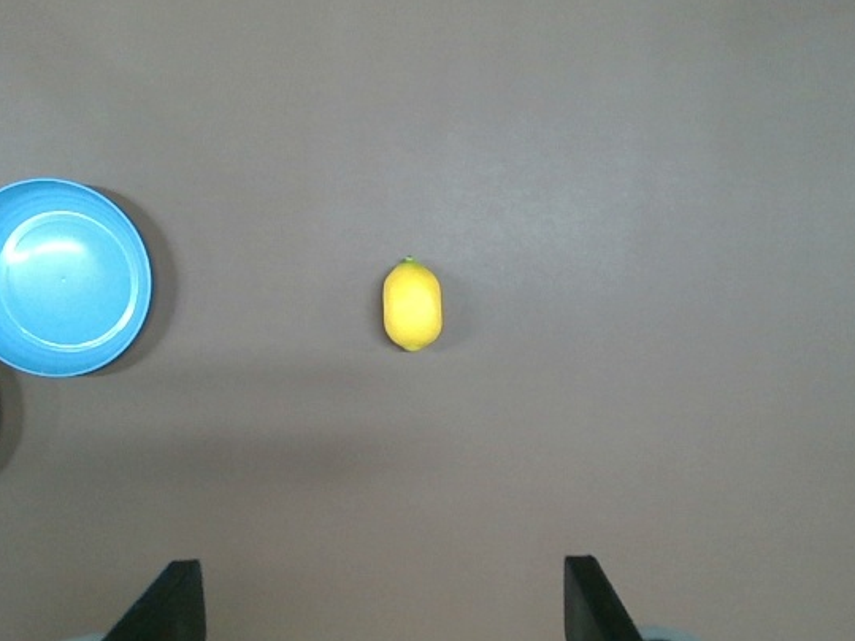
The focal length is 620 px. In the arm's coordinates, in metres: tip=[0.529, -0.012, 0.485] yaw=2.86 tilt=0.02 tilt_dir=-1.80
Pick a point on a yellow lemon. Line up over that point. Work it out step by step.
Yellow lemon: pixel (413, 300)
Where the gripper would land: (411, 354)
Error right in the image ≈ 0.003 m
Error up in the image ≈ 0.058 m
Image right, in the arm's axes = (cos(yaw), sin(yaw)) = (cos(2.86), sin(2.86)) = (-0.961, 0.278)
Image up, in the arm's axes = (-sin(yaw), cos(yaw)) = (-0.278, -0.961)
Move = error right * image right + error up * image up = 0.003 * (-0.961, 0.278) + 0.058 * (-0.278, -0.961) = (-0.019, -0.055) m
Goal = tip + move = (0.529, -0.012) + (-0.019, -0.055) = (0.510, -0.067) m
Distance to move = sqrt((-0.019)^2 + (-0.055)^2) = 0.058 m
Lined up already (within 0.02 m)? 0.058 >= 0.02, so no
